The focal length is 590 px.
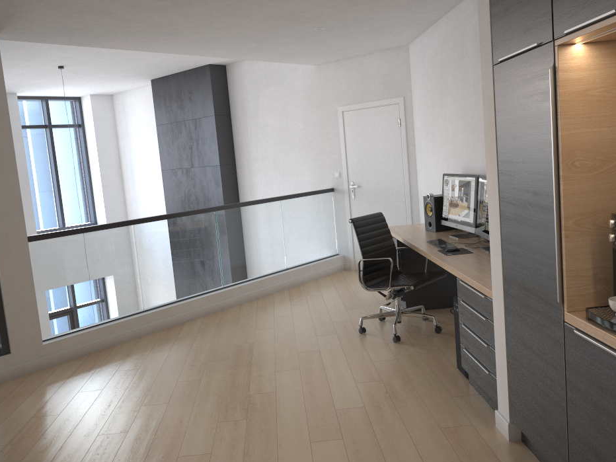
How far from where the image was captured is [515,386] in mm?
2929

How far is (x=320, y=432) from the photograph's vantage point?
3312 mm

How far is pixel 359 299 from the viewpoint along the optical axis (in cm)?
619

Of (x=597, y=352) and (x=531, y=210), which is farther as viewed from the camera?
(x=531, y=210)

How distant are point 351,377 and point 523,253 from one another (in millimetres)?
1816

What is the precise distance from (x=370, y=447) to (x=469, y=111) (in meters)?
3.00

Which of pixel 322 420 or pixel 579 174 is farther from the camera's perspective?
pixel 322 420

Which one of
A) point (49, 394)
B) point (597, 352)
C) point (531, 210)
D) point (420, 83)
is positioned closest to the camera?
point (597, 352)

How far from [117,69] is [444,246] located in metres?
5.78

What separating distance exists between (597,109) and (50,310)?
4412 mm

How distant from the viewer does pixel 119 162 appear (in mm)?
11048

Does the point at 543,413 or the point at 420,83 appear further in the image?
the point at 420,83

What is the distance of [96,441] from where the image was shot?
135 inches

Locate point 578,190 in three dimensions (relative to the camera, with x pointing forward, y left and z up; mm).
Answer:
(2268, -1041, 155)

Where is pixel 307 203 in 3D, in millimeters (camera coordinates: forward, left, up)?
(7383, 13, 350)

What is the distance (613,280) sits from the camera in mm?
2220

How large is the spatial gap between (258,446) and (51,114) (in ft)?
29.9

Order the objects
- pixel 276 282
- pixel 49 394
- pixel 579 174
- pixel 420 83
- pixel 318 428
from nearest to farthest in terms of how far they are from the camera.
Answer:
pixel 579 174 → pixel 318 428 → pixel 49 394 → pixel 420 83 → pixel 276 282

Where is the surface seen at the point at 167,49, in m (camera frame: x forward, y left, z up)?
(5.69, 1.37, 1.77)

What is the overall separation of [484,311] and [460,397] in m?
0.67

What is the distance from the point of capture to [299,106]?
7.91 m

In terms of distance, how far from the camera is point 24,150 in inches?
383

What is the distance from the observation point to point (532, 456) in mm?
2885
